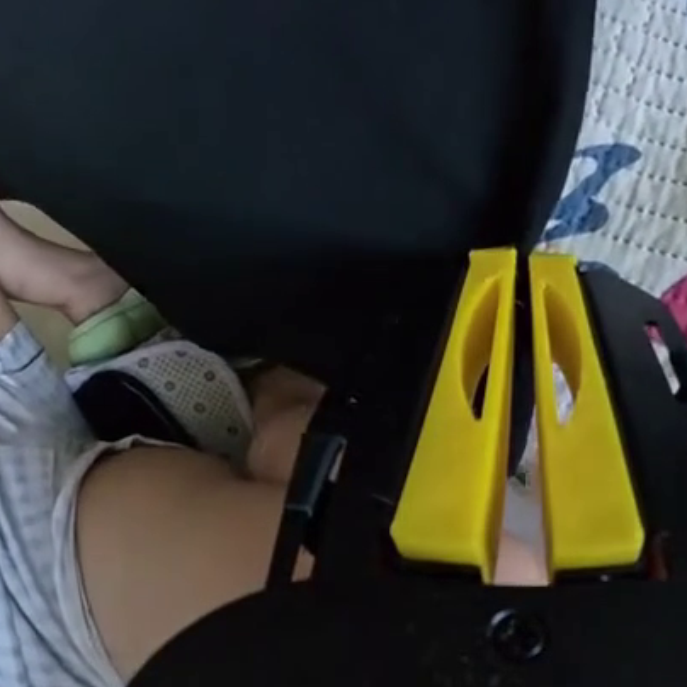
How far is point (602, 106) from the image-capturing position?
0.184m

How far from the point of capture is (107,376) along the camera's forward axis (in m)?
0.668

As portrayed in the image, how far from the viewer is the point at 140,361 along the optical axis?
671mm

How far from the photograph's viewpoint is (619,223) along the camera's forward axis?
0.188 metres

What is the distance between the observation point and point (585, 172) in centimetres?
19.2
